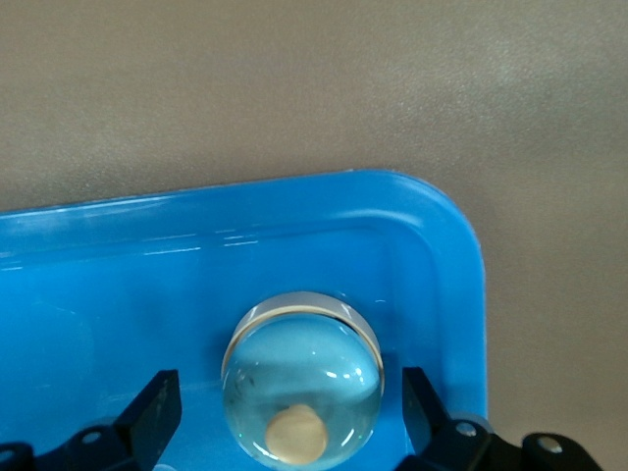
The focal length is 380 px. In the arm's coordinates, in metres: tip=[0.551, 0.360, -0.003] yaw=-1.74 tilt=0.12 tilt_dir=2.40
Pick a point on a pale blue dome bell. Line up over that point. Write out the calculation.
Pale blue dome bell: pixel (302, 379)
Where the gripper would land: (291, 375)
Offset right in the image ≈ 0.008 m
Offset up in the image ≈ 0.022 m
Image right, in the arm's axes = (cos(yaw), sin(yaw)) = (cos(-1.74), sin(-1.74)) = (-0.168, -0.986)
Image up, in the arm's axes = (-sin(yaw), cos(yaw)) = (0.986, -0.168)
Move = offset right × image right + offset up × image up = 0.008 × (-0.168, -0.986) + 0.022 × (0.986, -0.168) = (0.020, -0.012) m
New position = tip + move = (0.551, 0.360) + (0.020, -0.012) = (0.571, 0.348) m
Distance to move = √(0.020² + (-0.012)²) = 0.023 m
Lined up before moving (within 0.02 m)? 0.023 ≥ 0.02, so no
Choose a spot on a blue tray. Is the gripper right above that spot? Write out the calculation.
Blue tray: pixel (442, 226)
Where the gripper would land: (291, 375)
Offset right in the image ≈ 0.051 m
Offset up in the image ≈ 0.072 m
Image right, in the arm's axes = (cos(yaw), sin(yaw)) = (cos(-1.74), sin(-1.74)) = (-0.168, -0.986)
Image up, in the arm's axes = (-sin(yaw), cos(yaw)) = (0.986, -0.168)
Move = offset right × image right + offset up × image up = 0.051 × (-0.168, -0.986) + 0.072 × (0.986, -0.168) = (0.062, -0.062) m
New position = tip + move = (0.551, 0.360) + (0.062, -0.062) = (0.613, 0.298) m
Distance to move = √(0.062² + (-0.062)²) = 0.088 m
Lined up (within 0.02 m)? 0.088 ≥ 0.02, so no
